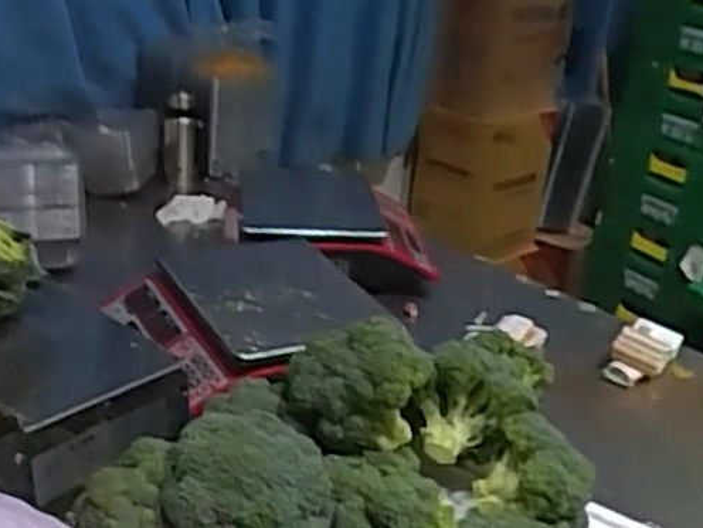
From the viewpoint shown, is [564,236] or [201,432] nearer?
[201,432]

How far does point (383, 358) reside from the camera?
0.799 meters

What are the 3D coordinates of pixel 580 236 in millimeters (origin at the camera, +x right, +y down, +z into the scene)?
(638, -77, 2646)

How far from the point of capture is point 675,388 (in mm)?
1240

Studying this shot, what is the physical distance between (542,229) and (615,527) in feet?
6.145

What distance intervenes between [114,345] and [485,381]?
35.4cm

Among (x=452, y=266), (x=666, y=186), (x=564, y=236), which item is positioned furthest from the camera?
(x=564, y=236)

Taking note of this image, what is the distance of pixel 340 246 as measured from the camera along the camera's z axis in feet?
4.428

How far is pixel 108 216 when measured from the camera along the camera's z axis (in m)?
1.608

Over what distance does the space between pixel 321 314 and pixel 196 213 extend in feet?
1.930

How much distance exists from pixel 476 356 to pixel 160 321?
440mm

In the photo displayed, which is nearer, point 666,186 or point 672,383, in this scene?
point 672,383

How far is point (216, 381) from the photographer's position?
1.002 metres

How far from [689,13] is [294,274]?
4.868ft

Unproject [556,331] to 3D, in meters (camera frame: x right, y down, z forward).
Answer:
(0.288, 0.095, 1.336)

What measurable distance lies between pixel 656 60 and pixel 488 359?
1460 millimetres

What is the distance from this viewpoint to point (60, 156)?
1305 millimetres

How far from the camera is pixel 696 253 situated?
7.218ft

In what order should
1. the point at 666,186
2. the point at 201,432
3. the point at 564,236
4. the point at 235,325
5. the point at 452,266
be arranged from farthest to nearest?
1. the point at 564,236
2. the point at 666,186
3. the point at 452,266
4. the point at 235,325
5. the point at 201,432

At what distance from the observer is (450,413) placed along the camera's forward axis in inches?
35.82

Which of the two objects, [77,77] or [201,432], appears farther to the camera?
[77,77]

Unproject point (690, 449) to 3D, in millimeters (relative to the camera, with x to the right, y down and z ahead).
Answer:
(401, 219, 1125)

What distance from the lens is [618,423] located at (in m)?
1.183
